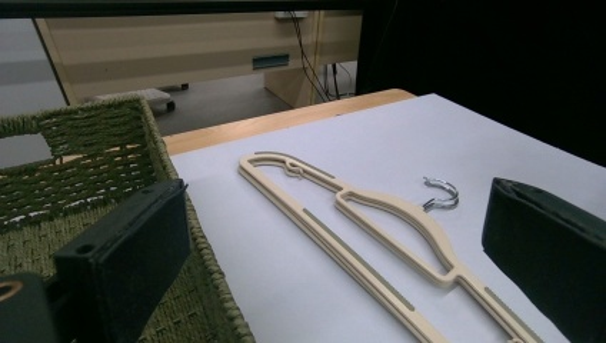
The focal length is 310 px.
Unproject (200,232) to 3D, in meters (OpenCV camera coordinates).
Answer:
(-0.059, 0.035, 0.177)

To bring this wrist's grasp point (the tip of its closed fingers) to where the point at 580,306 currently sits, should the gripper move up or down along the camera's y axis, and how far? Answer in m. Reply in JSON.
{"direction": "down", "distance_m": 0.021}

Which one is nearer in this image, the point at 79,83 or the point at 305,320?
the point at 305,320

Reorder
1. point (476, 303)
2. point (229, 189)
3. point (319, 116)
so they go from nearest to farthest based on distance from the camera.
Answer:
point (476, 303) → point (229, 189) → point (319, 116)

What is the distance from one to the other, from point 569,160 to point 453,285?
383mm

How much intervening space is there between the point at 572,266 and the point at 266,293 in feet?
0.81

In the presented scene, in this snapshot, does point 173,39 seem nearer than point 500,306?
No

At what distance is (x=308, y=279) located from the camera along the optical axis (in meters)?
0.29

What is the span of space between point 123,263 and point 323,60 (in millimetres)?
1813

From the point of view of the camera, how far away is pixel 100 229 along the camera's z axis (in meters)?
0.06

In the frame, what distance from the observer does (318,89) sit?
1.84m

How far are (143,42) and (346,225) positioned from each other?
50.04 inches

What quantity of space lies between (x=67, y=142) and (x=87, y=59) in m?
1.13

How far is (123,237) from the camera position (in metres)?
0.06

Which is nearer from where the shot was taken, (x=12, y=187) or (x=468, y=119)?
(x=12, y=187)

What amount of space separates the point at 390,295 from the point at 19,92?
139.9 centimetres

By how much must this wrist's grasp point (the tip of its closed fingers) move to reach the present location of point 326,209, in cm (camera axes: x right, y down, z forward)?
(1.8, 3.8, 26.0)

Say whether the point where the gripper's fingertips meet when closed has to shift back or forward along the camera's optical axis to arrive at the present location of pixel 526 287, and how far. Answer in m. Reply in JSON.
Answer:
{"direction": "back", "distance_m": 0.035}

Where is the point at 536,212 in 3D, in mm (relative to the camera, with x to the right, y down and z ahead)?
(55, 10, 73)

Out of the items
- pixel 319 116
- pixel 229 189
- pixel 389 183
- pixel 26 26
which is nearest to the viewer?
pixel 229 189

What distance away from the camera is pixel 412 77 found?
4.449ft

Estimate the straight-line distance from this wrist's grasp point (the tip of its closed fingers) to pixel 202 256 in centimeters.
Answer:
9.0

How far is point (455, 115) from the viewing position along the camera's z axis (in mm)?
628

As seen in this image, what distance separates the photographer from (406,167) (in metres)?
0.46

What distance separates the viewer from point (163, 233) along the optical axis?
0.252 feet

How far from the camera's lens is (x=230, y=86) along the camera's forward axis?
2.22m

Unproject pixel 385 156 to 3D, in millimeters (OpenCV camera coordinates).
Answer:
(127, -24, 483)
